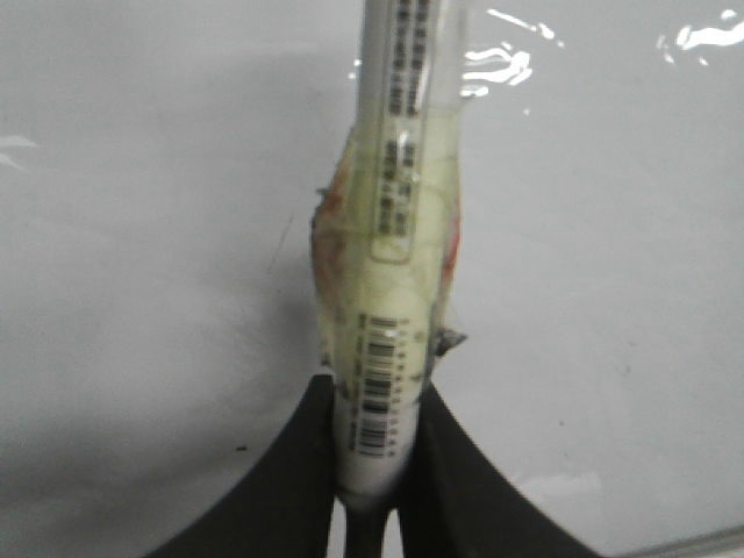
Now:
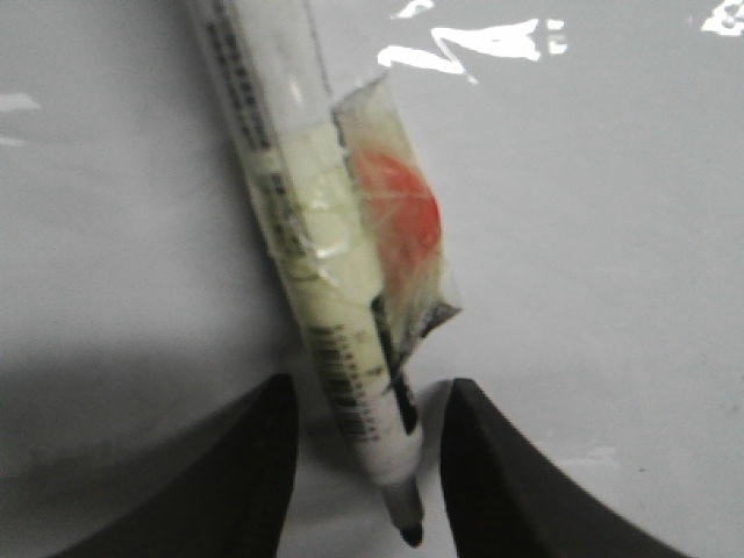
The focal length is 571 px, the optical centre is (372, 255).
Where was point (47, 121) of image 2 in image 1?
[105, 161]
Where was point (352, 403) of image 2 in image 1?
moved
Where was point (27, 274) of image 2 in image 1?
[88, 270]
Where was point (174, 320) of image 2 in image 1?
[193, 302]
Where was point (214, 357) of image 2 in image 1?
[222, 330]
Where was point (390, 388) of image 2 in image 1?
moved
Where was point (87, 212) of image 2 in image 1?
[132, 223]
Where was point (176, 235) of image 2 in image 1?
[194, 239]
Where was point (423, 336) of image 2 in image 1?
moved
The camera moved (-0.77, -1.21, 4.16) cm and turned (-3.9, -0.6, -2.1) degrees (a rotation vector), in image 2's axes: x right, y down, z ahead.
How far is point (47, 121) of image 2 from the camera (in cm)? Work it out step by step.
In image 1: (105, 161)
Lens distortion: small
Without the rotation = (105, 161) rotated by (3.9, 0.6, 2.1) degrees = (113, 111)
Shift in x = 113 - 47 = 66 px
Pixels from centre = 113 - 372 = -259 px
Depth = (focal length * move right - pixels from centre * move ahead) / shift = (571 * (-0.77) - (-259) * 4.16) / 66 = (-439.67 - (-1077.44)) / 66 = 637.77 / 66 = 9.7 cm
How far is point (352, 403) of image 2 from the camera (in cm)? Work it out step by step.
In image 1: it moved, so can't triangulate
Depth by eye ~ 9.2 cm
